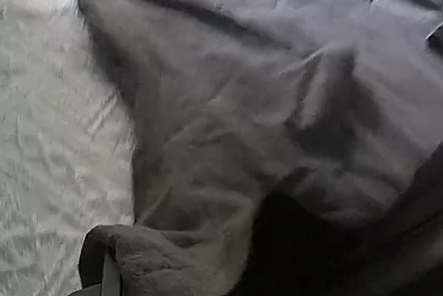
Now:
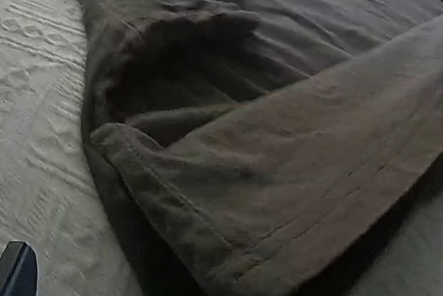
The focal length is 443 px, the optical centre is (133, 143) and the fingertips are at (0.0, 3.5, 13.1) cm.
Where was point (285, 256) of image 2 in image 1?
out of view
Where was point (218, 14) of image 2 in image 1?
[322, 191]
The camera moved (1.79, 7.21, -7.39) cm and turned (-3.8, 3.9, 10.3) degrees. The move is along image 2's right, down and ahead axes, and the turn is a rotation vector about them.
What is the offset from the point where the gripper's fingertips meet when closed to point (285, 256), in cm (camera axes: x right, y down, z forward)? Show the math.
In image 1: out of view, so can't triangulate
Estimated depth ≈ 12.3 cm
Right of the camera ≈ 4.5 cm
Down from the camera ≈ 3.4 cm
From the fingertips = (right, down, depth) - fingertips = (4.5, 3.4, 12.3) - (0.0, 3.5, 13.1) = (4.5, -0.1, -0.8) cm
Between the fingers? maybe
